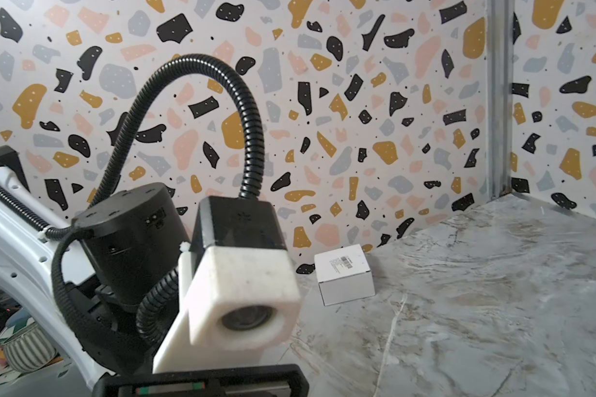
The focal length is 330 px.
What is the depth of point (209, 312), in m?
0.099
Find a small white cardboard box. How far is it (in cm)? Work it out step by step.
Position in the image: (344, 274)
Edge pixels: (317, 280), (369, 268)
Apparent size = √((369 - 317)² + (280 - 268)²) = 53 px
Physical size ≈ 9.0 cm
Distance = focal length · physical size / apparent size = 330 · 9.0 / 53 = 56.0 cm
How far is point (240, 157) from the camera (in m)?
0.646
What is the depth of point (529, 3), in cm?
57.1
